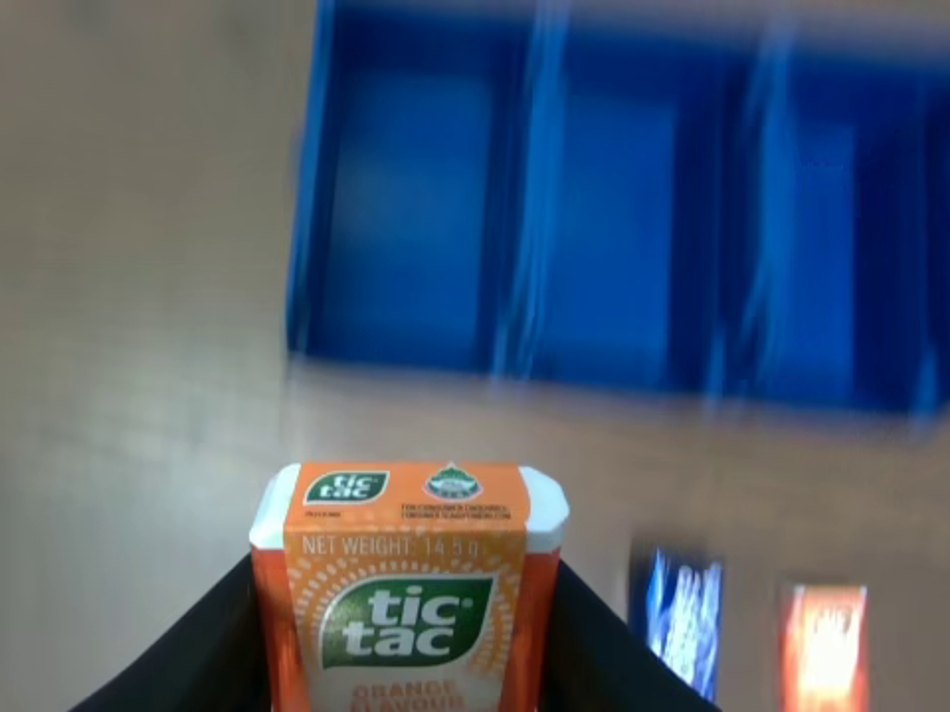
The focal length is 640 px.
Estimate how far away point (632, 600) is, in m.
0.311
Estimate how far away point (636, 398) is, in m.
0.326
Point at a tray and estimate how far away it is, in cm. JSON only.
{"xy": [642, 236], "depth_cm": 33.6}
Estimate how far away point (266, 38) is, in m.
0.342
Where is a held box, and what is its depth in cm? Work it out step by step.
Position in the image: (410, 574)
Edge pixels: (260, 586), (555, 586)
Size in the image = 555 - 260 = 295 px
Physical size ≈ 3.3 cm
Depth = focal length × physical size / size in the image = 640 × 3.3 / 295 = 7.2 cm
